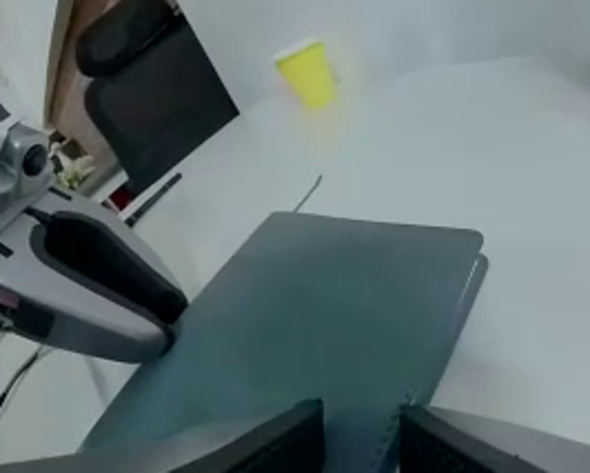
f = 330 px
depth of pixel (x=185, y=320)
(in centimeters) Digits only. 18.9
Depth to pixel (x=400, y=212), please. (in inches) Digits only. 7.4
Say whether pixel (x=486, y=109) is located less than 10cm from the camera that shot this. nope
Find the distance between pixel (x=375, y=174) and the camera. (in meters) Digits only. 0.233
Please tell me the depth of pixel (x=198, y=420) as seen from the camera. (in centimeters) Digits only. 14.2
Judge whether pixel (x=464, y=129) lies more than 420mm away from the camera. nope
